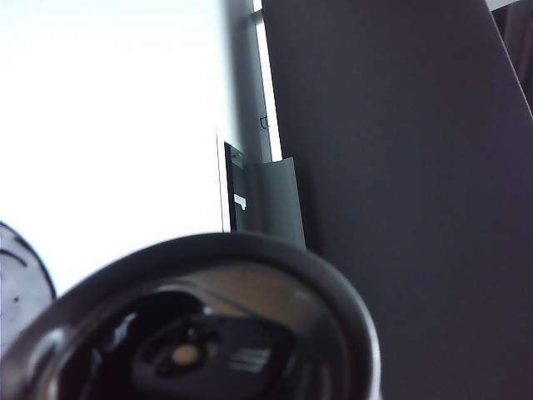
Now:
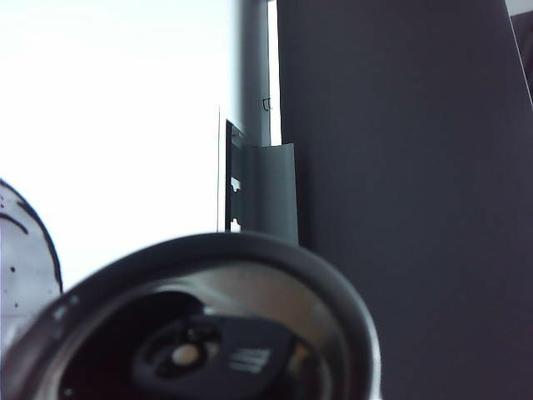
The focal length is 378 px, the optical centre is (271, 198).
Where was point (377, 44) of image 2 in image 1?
[364, 53]
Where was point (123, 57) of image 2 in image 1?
[117, 95]
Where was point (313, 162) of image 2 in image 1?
[314, 173]
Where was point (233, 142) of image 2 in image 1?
[233, 162]
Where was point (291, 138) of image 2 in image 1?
[290, 153]
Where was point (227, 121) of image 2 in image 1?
[225, 143]
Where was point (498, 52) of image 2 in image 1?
[483, 46]
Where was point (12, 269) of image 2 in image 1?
[16, 299]
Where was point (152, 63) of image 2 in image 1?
[146, 98]
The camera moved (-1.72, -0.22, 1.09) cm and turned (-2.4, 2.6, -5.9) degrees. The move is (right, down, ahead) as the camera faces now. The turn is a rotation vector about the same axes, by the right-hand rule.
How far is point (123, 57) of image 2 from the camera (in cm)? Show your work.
Match in image 1: (117, 95)
Lens distortion: small
With the camera's turn undone = (117, 95) rotated by (2.4, -2.6, 5.9) degrees = (107, 59)
Shift in x = 107 − 123 = -16 px
Pixels from centre = 107 − 271 = -164 px
Depth = (focal length × move right − pixels from centre × move ahead) / shift = (378 × (-1.72) − (-164) × 1.09) / (-16) = (-650.16 − (-178.76)) / (-16) = -471.4 / (-16) = 29.5 cm
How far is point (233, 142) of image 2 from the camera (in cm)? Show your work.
Match in image 1: (233, 162)
Lens distortion: small
With the camera's turn undone = (233, 162) rotated by (2.4, -2.6, 5.9) degrees = (220, 141)
Shift in x = 220 − 233 = -13 px
Pixels from centre = 220 − 271 = -51 px
Depth = (focal length × move right − pixels from centre × move ahead) / shift = (378 × (-1.72) − (-51) × 1.09) / (-13) = (-650.16 − (-55.59)) / (-13) = -594.57 / (-13) = 45.7 cm
